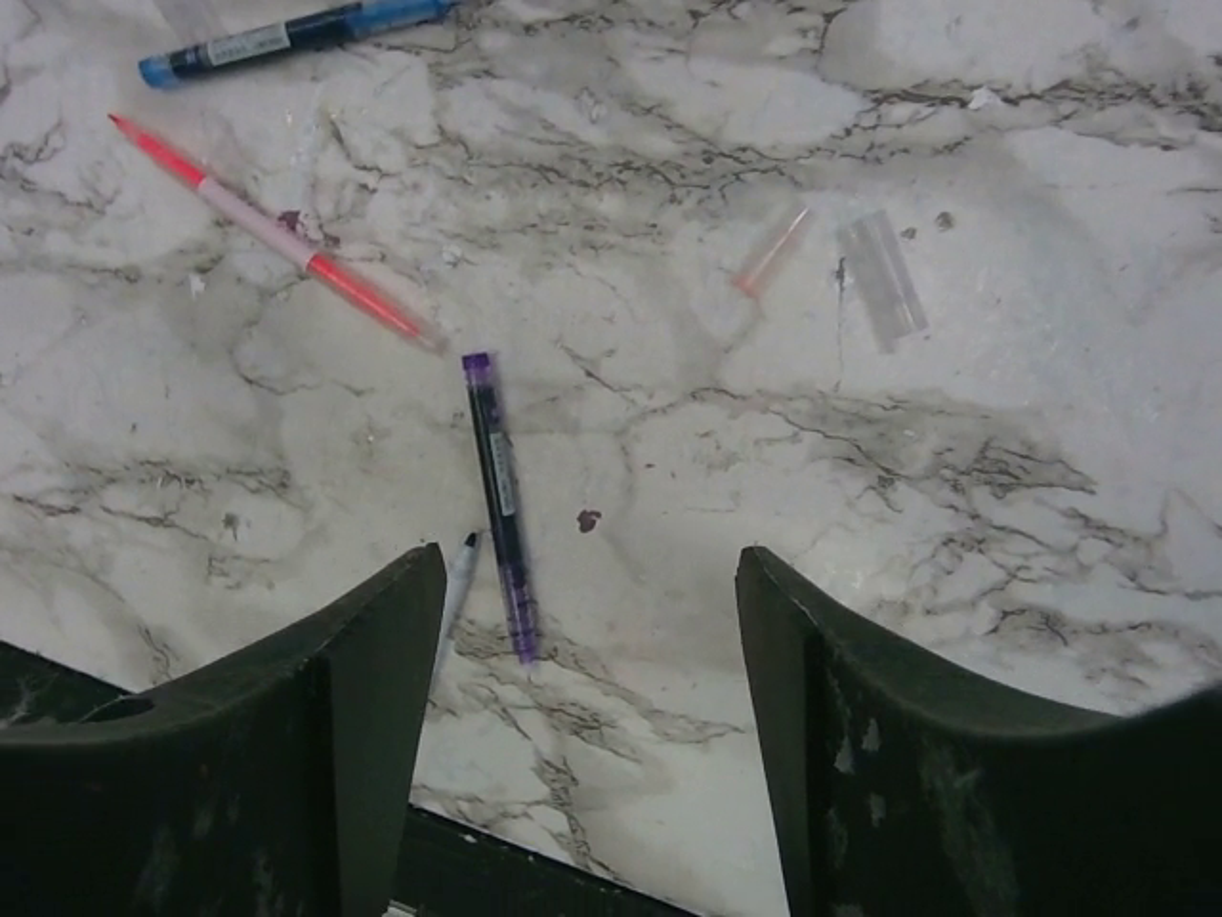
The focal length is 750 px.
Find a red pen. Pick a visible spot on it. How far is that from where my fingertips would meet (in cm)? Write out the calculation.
Where the fingertips would meet: at (587, 562), depth: about 14.9 cm
Red pen: at (358, 291), depth: about 26.3 cm
Ahead = object depth - fingertip depth = 26.3 - 14.9 = 11.4 cm
Right of the fingertips: about -8.6 cm
Down from the fingertips: about -8.0 cm
Distance = sqrt(ahead^2 + right^2 + down^2) = sqrt(11.4^2 + (-8.6)^2 + (-8.0)^2) = 16.4 cm
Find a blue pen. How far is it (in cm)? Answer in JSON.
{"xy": [218, 56], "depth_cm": 25.4}
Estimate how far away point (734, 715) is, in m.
0.278
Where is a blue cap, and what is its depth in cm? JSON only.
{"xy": [155, 67], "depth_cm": 25.7}
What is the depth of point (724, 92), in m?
0.241
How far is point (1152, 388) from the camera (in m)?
0.238
